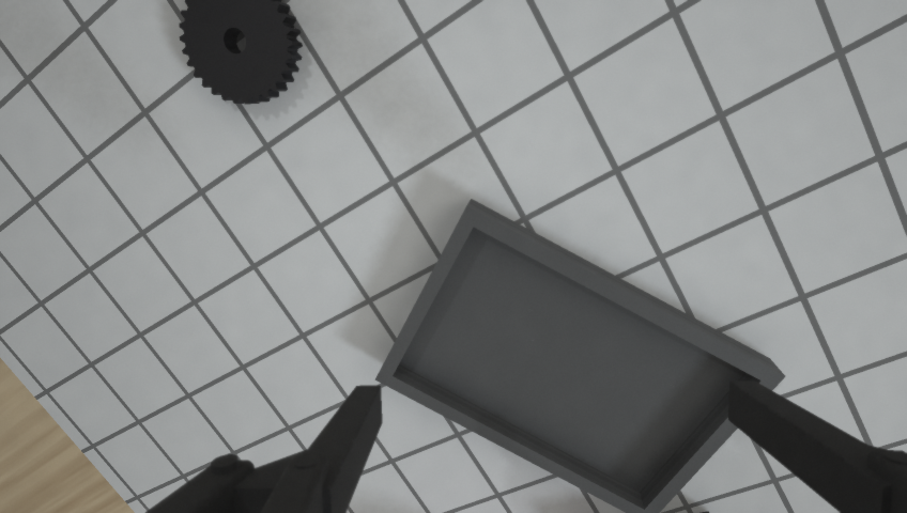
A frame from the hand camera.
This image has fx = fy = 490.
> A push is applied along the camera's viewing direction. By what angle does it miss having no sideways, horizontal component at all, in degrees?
21
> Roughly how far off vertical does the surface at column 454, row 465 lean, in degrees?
90
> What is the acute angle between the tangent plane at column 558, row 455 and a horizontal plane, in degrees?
89
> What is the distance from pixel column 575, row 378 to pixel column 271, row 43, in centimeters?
17.2
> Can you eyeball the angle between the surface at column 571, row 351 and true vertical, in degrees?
90
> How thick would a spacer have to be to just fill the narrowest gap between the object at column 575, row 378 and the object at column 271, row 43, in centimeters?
7.9
